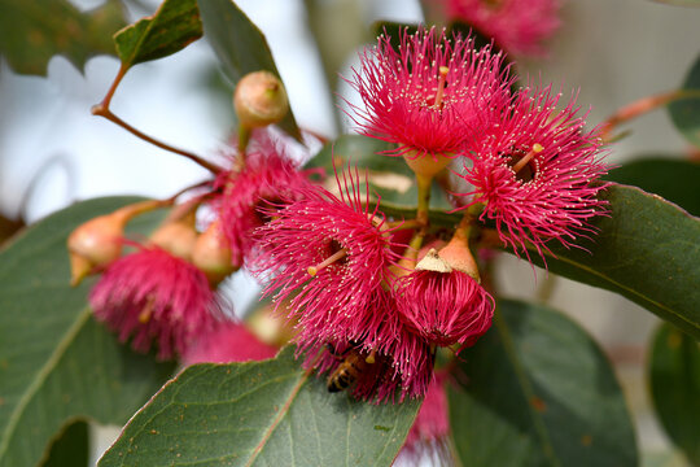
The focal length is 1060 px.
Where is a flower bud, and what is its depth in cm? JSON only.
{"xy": [100, 240], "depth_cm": 20.9}
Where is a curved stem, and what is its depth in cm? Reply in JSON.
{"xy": [139, 134], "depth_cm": 19.6}
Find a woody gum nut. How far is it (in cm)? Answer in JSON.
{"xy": [259, 100], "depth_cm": 19.1}
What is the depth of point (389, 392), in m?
0.18
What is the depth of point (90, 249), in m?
0.21
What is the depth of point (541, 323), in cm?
24.4
